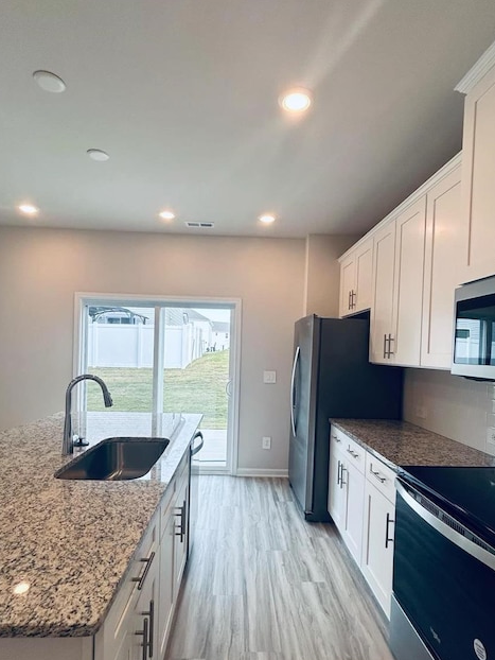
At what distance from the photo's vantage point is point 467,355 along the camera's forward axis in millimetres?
1587

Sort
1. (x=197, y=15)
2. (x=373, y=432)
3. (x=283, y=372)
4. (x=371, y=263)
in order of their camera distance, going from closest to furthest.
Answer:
(x=197, y=15)
(x=373, y=432)
(x=371, y=263)
(x=283, y=372)

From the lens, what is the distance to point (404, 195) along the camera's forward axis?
3.14m

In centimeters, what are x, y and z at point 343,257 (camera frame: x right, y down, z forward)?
(97, -71, 381)

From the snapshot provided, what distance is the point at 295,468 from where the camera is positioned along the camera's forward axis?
3479 millimetres

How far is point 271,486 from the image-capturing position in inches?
149

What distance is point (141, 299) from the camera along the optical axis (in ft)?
13.9

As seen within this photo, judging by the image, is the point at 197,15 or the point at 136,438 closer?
the point at 197,15

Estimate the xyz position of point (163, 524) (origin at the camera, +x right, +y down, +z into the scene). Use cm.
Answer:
(-33, 77, 139)

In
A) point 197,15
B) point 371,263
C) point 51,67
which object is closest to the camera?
point 197,15

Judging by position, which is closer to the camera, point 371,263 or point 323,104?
point 323,104

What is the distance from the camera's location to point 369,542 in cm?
203

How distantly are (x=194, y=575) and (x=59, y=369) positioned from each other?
2.83 meters

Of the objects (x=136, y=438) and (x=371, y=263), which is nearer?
(x=136, y=438)

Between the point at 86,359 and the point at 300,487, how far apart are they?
8.99 feet

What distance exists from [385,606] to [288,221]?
317 cm

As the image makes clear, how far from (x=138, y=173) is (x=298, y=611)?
305 centimetres

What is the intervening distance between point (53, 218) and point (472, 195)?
3765 mm

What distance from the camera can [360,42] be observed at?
161 centimetres

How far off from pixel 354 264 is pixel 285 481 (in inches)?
93.8

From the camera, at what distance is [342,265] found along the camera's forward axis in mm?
3875

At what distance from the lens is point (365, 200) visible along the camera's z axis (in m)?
3.20

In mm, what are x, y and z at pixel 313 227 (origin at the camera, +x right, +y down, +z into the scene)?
(673, -1022, 3910)
